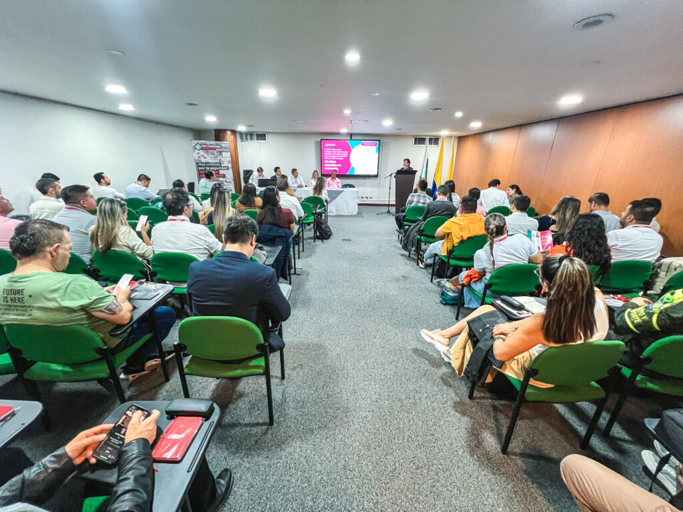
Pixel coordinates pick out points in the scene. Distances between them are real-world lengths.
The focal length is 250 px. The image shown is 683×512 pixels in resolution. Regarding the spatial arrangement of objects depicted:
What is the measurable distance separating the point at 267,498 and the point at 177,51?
365 centimetres

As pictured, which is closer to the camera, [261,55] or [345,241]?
[261,55]

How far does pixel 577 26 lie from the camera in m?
1.79

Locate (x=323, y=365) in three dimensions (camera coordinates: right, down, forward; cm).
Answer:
(-16, 96, 224)

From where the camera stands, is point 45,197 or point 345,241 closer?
point 45,197

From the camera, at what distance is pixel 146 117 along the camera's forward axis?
653cm

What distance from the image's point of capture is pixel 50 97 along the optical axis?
4.54 m

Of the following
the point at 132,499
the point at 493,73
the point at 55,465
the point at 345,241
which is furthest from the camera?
the point at 345,241

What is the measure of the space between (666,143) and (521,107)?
197cm

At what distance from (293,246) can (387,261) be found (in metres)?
1.80

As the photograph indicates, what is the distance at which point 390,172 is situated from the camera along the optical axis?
10211 mm

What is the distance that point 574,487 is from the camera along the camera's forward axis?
105cm

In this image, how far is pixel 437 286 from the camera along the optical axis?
3.76m

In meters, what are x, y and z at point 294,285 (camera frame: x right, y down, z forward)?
(-0.69, 0.43, 3.74)

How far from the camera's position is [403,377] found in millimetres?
2133

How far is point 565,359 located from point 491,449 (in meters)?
0.78

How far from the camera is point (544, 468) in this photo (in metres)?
1.49

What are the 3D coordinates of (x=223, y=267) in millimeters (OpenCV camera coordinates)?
(-675, 63, 1462)

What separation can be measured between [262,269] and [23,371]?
146 centimetres

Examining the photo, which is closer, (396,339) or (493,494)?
(493,494)

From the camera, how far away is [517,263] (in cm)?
245

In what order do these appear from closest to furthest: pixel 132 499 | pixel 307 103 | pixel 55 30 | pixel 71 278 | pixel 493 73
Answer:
pixel 132 499, pixel 71 278, pixel 55 30, pixel 493 73, pixel 307 103

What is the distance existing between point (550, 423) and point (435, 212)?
10.3 feet
